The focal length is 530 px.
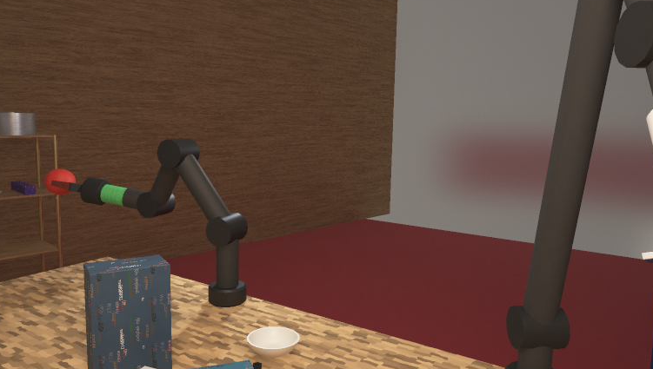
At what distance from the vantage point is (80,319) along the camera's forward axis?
0.946 meters

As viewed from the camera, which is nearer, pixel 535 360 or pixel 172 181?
pixel 535 360

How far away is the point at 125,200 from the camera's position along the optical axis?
3.812 feet

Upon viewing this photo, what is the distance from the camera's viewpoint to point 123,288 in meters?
0.702

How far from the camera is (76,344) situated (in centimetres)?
84.8

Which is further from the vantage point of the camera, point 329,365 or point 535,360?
point 329,365

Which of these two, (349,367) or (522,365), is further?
(349,367)

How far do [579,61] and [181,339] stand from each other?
71.6cm

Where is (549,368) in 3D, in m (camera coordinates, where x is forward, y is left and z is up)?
(0.706, -0.297, -0.245)

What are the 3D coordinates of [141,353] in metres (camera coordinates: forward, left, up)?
(0.726, 0.257, -0.235)

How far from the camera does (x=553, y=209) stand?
0.640 metres

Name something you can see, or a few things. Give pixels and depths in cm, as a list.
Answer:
- box [127, 318]: 71.0 cm
- bowl [273, 340]: 86.4 cm

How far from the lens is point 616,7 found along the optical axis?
55.8cm

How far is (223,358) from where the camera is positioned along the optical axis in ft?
2.670

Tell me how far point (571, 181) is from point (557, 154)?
35 mm

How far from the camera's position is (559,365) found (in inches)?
98.66

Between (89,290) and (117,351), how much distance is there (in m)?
0.093

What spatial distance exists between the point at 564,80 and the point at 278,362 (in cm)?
56.0
